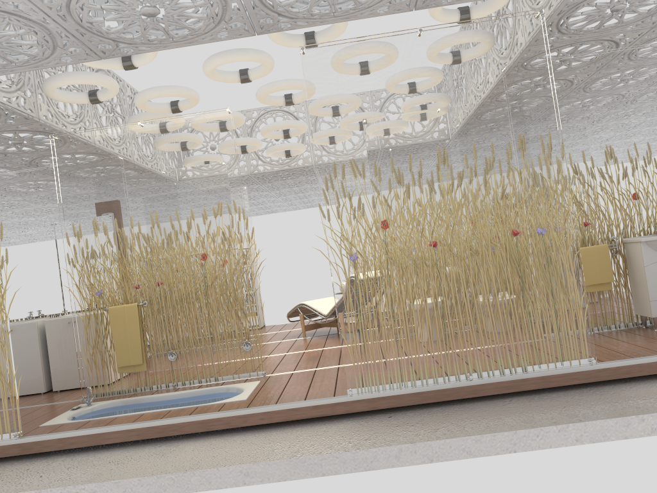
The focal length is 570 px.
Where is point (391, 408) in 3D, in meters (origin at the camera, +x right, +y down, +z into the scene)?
(0.47, 1.22, 4.30)

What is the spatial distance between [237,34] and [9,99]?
8.01 ft

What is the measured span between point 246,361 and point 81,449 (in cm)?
161

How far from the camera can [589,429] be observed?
340 cm

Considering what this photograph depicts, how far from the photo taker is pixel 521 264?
162 inches

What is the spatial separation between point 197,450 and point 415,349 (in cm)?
168

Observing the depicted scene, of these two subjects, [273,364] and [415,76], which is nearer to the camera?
[415,76]

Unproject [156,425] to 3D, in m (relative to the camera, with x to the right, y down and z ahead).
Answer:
(-1.27, 1.33, 4.22)

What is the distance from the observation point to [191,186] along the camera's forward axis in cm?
550

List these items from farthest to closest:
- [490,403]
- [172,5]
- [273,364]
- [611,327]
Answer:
1. [273,364]
2. [611,327]
3. [490,403]
4. [172,5]

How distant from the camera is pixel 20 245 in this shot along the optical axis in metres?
6.83

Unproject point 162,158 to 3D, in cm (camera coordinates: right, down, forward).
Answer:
(-161, -86, 552)

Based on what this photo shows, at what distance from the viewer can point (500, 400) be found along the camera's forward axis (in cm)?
410

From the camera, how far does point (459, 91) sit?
4158 mm

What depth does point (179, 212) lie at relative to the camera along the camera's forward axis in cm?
550

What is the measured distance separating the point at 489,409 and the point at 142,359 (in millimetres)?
3247

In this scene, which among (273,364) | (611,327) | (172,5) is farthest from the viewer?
(273,364)

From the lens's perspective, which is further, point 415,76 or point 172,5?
point 415,76

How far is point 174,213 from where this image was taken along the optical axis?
18.1 feet

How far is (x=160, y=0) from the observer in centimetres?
364

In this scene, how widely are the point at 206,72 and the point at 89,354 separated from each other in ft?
9.76

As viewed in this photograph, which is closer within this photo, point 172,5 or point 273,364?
point 172,5

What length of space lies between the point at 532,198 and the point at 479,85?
907 mm
